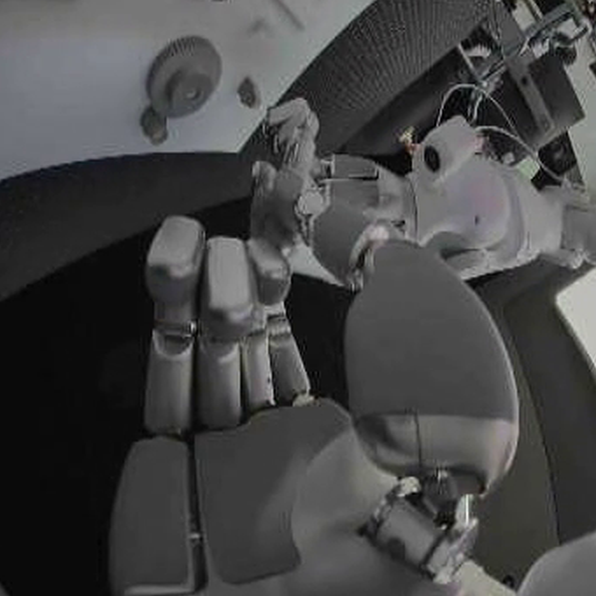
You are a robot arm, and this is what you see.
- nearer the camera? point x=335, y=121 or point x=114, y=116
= point x=114, y=116
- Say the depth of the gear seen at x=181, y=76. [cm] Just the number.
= 12.5
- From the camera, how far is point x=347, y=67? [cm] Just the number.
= 27.5
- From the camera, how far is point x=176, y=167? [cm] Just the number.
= 24.1
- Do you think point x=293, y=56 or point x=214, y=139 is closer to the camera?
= point x=293, y=56
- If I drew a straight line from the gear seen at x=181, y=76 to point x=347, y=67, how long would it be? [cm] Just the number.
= 26.3
